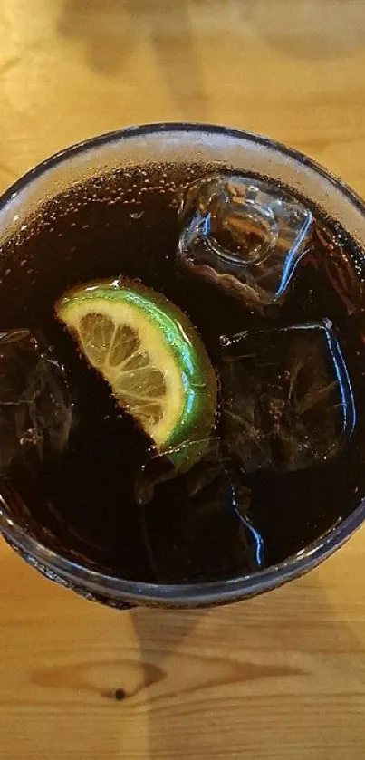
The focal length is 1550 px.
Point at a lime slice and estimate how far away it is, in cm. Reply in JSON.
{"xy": [146, 360], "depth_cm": 31.4}
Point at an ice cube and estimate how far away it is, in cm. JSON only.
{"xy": [286, 398], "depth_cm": 31.9}
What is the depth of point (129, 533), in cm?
30.7
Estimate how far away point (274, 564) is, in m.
0.302
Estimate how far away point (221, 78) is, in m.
0.406
